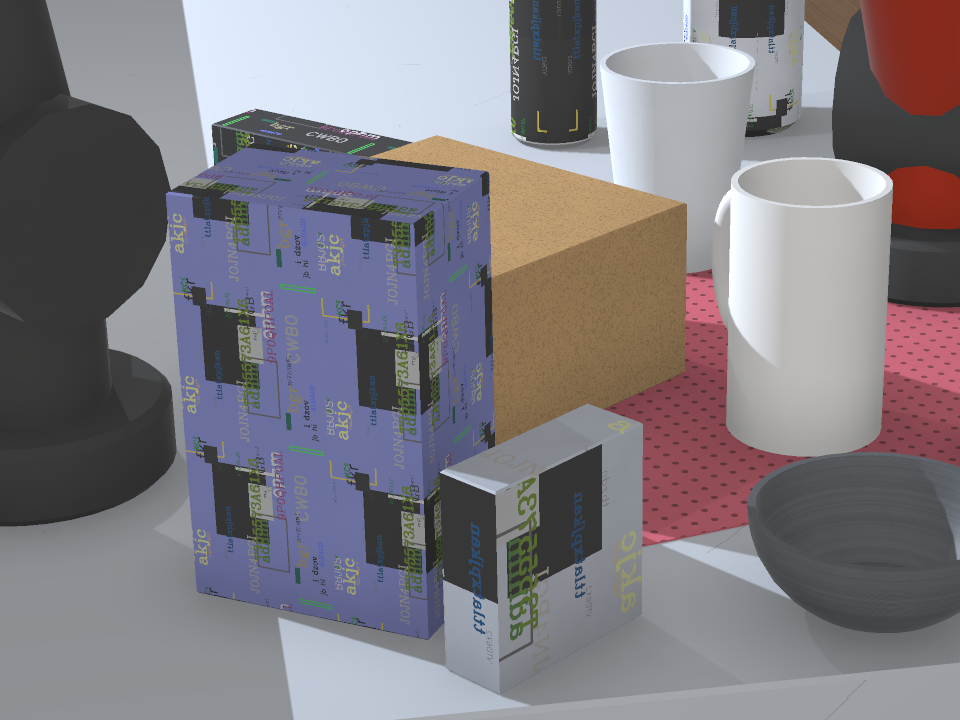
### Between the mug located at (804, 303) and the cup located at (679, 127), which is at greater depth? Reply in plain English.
The farther one is the cup.

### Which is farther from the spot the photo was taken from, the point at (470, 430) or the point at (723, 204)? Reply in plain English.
The farther one is the point at (723, 204).

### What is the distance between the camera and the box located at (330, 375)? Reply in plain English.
The box located at (330, 375) sits about 85 cm away.

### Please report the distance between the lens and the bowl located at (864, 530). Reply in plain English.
Its depth is about 92 cm.

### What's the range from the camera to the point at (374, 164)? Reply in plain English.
87 cm.

